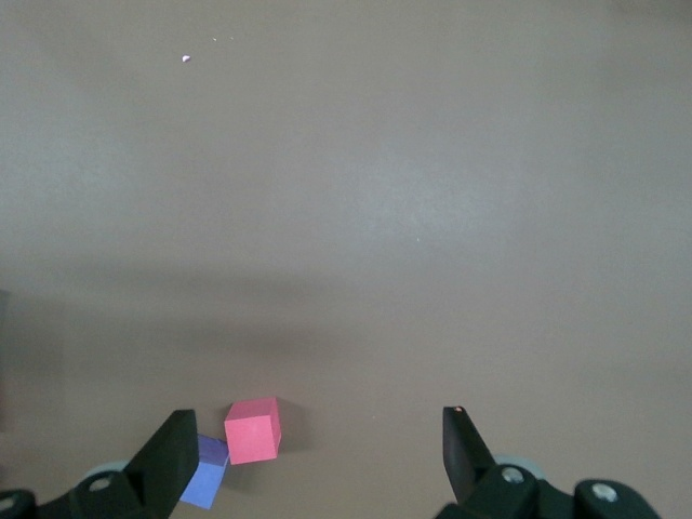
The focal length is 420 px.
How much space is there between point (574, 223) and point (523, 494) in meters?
0.557

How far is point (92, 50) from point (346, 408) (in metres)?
0.594

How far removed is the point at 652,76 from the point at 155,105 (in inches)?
26.33

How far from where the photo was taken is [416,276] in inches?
22.68

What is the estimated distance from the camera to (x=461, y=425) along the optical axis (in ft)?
0.430

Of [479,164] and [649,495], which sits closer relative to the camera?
[479,164]

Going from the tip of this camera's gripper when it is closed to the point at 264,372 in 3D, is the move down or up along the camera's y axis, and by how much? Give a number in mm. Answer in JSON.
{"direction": "down", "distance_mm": 96}

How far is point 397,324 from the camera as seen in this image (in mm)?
581

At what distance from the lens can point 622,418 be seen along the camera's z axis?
1.946ft

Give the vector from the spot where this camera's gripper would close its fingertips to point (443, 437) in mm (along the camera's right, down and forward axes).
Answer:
(44, 3, -17)

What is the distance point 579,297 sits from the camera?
580 millimetres

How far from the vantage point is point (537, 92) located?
55.9 centimetres

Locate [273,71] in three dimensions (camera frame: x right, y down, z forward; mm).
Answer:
(-101, -252, 554)

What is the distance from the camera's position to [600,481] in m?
0.100

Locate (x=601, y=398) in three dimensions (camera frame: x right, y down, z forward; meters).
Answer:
(0.361, 0.196, 0.591)

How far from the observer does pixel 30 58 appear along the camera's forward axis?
1.806 ft

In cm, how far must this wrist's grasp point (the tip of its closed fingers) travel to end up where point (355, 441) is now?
47.3

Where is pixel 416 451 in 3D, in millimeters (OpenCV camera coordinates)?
(97, 272, 595)

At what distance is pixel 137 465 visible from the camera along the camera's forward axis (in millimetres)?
114

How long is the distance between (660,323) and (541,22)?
44.7 cm

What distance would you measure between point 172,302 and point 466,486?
53.4cm

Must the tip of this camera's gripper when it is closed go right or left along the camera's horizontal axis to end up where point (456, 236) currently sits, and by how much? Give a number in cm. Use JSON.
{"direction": "right", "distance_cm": 15.9}

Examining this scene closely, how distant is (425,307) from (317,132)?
0.280 m

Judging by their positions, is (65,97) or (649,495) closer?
(65,97)
